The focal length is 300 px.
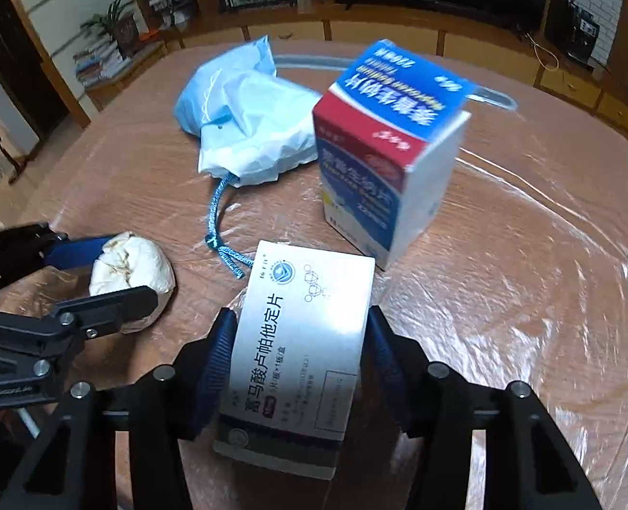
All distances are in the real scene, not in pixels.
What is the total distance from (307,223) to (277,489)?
0.483 feet

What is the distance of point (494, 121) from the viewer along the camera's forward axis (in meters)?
0.203

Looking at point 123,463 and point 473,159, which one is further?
point 473,159

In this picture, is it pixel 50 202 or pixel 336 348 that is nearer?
pixel 336 348

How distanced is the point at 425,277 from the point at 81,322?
0.553 ft

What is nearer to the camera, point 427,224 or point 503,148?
point 427,224

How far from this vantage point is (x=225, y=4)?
4.458 ft

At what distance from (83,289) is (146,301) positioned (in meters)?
0.100

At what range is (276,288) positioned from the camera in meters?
0.119

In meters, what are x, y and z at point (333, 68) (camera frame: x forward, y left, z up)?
(0.256, -0.021, 0.189)

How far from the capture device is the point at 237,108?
0.536ft

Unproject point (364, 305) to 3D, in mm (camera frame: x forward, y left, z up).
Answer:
(114, -20, -20)

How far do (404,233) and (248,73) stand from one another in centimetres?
14.3

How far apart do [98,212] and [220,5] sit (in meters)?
2.044

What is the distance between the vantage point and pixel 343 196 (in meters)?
0.132

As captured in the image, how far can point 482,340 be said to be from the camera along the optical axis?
0.131 meters

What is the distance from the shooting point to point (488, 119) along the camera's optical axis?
204 mm

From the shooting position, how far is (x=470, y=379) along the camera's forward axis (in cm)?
12.3

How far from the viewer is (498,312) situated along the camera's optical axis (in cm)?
13.5

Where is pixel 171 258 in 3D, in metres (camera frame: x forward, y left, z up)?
(0.173, 0.090, -0.003)

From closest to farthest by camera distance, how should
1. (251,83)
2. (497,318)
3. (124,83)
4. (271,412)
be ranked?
(271,412)
(497,318)
(251,83)
(124,83)

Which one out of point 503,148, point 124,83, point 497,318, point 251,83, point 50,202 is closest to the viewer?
point 497,318

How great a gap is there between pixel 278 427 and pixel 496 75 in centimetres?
37.5
